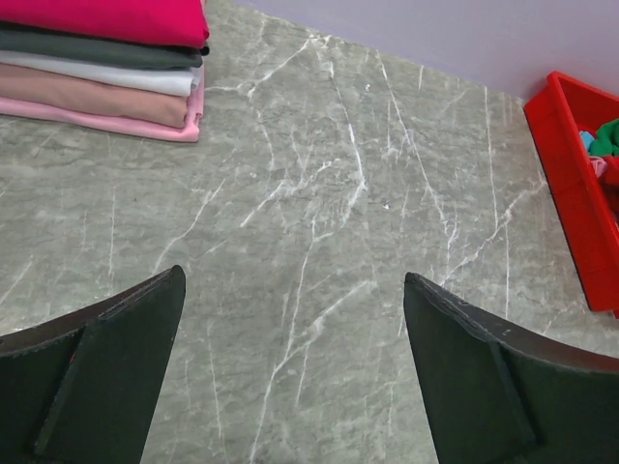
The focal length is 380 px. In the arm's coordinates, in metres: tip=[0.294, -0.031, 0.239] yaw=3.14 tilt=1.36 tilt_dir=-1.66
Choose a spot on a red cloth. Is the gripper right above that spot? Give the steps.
Red cloth: pixel (142, 21)
Going straight down, the gripper lands at: (202, 356)
Offset right in the image ≈ -0.100 m
Offset up in the image ≈ 0.240 m
Image right, in the arm's axes = (cos(yaw), sin(yaw)) = (cos(3.14), sin(3.14)) = (-1.000, 0.002)
Image up, in the arm's axes = (-sin(yaw), cos(yaw)) = (-0.002, -1.000)
Move = offset right × image right + offset up × image up = -0.100 × (-1.000, 0.002) + 0.240 × (-0.002, -1.000) = (0.100, -0.240) m
New position = tip + move = (0.294, -0.031) + (0.100, -0.240) = (0.394, -0.271) m
Length of the move = √(0.100² + (-0.240)²) = 0.260 m
Lined up (within 0.02 m)? 0.260 ≥ 0.02, so no
